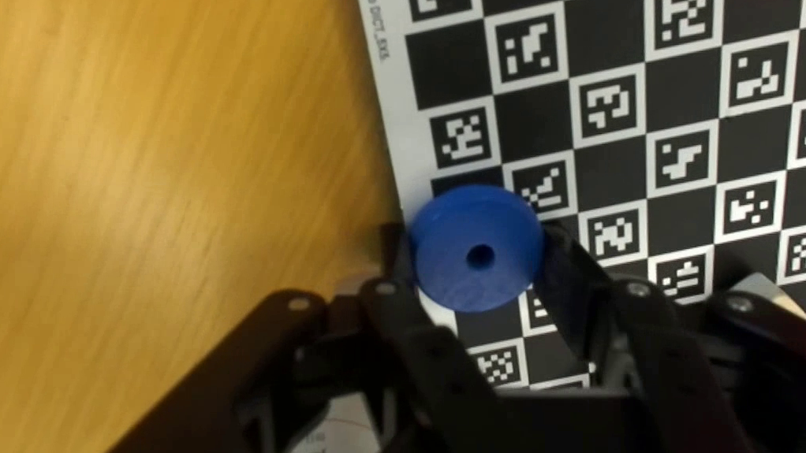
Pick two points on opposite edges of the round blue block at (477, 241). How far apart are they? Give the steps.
True span: about 3.5 cm
Edges: (469, 186), (488, 309)
Span in the image = sqrt((488 - 469)^2 + (309 - 186)^2) = 124 px
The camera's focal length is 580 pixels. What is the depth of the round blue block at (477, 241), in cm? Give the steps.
Distance = focal length * true span / span in the image = 580 * 3.5 / 124 = 16.4 cm
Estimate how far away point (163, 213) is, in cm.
16.1
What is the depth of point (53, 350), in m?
0.173
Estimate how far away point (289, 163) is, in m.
0.159
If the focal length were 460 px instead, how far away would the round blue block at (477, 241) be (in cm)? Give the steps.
Distance = focal length * true span / span in the image = 460 * 3.5 / 124 = 13.0 cm
